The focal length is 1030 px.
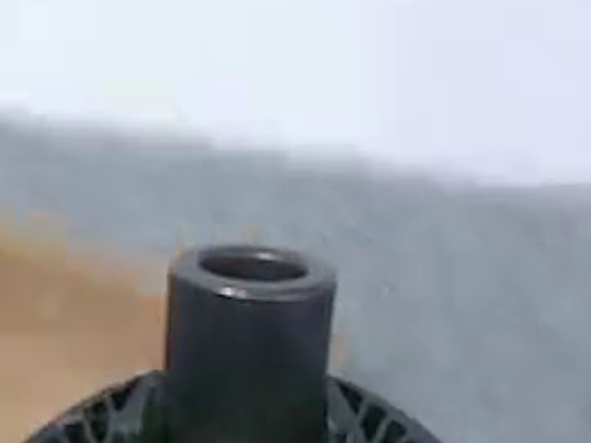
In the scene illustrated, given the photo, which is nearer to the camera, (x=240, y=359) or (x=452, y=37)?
(x=240, y=359)

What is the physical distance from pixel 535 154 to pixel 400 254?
10.5 centimetres

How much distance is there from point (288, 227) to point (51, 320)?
131 millimetres

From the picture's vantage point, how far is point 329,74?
1.595 ft

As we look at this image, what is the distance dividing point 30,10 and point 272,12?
115 millimetres

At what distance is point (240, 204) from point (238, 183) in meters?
0.017

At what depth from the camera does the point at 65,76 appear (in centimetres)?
50.2

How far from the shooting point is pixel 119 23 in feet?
1.581

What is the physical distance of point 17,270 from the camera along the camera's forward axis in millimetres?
353

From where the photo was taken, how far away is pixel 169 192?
474 millimetres

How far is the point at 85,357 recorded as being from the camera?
1.173ft

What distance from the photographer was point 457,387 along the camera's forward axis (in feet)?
1.195

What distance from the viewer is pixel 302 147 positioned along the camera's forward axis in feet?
1.666

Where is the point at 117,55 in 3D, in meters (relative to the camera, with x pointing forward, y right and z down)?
(0.492, -0.085, -0.079)

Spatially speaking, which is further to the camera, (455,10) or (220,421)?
(455,10)

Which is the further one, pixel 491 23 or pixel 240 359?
pixel 491 23

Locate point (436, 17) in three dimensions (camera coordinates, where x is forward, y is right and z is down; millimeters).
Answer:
(464, 64, -93)

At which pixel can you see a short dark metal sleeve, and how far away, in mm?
[247, 323], 111 mm
